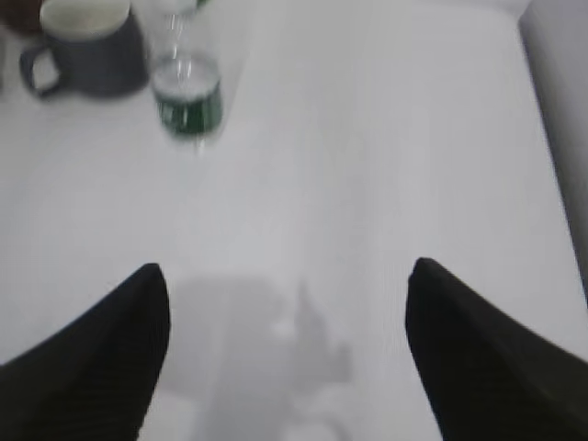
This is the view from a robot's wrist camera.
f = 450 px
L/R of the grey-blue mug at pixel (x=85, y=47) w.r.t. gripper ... left
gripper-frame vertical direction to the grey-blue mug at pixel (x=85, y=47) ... up
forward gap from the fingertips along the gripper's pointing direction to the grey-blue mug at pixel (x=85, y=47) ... 0.30 meters
